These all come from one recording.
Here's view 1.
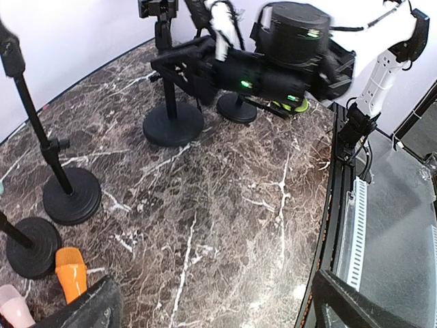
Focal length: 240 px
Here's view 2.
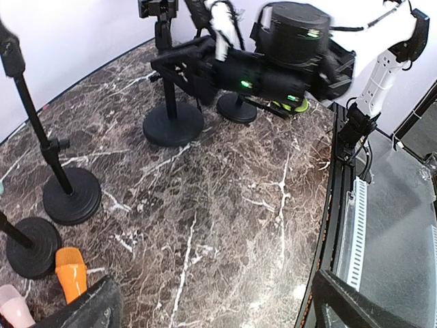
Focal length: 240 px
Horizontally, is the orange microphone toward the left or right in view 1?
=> Left
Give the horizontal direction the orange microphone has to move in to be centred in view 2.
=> Right
